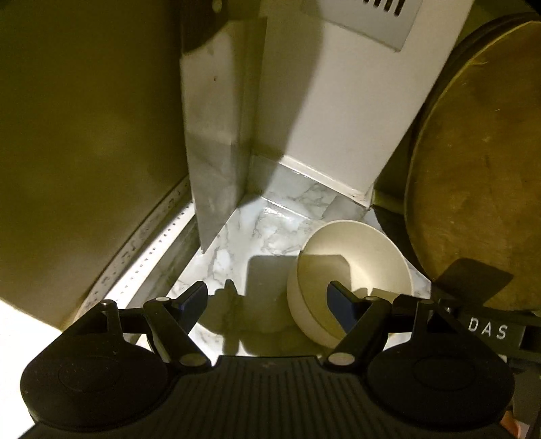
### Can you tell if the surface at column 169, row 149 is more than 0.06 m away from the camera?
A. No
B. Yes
B. Yes

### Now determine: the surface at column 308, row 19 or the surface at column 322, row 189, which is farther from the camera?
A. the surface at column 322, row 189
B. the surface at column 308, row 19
A. the surface at column 322, row 189

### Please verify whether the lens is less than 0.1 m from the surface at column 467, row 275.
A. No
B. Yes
A. No

